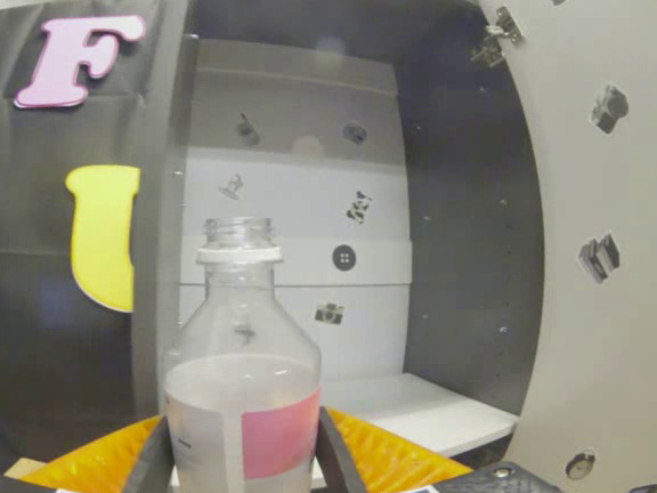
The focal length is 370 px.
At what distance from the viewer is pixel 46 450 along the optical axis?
0.495 metres

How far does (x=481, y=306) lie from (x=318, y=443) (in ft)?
1.280

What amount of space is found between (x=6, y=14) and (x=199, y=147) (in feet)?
3.228

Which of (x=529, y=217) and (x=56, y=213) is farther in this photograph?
(x=56, y=213)

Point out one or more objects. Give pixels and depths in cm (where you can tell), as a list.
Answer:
- clear bottle (240, 409)
- grey cabinet (316, 159): 58.4 cm

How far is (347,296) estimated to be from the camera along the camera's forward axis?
22.53 inches

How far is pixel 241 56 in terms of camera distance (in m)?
0.561

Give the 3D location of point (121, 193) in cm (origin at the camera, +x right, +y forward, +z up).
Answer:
(-40.8, 63.2, 12.0)

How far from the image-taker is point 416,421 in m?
0.381

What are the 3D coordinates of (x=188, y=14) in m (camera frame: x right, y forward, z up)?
(-0.104, 0.229, 0.221)

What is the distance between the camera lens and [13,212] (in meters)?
0.539

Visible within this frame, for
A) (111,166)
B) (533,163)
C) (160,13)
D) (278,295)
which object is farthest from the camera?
(160,13)

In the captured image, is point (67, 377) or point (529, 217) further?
point (67, 377)

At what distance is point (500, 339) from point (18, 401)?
0.876 metres

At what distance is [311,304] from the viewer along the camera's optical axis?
0.550 metres

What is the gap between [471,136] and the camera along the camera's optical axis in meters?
0.474

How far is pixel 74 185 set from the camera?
598 mm

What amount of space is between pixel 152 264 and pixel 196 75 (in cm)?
49.4
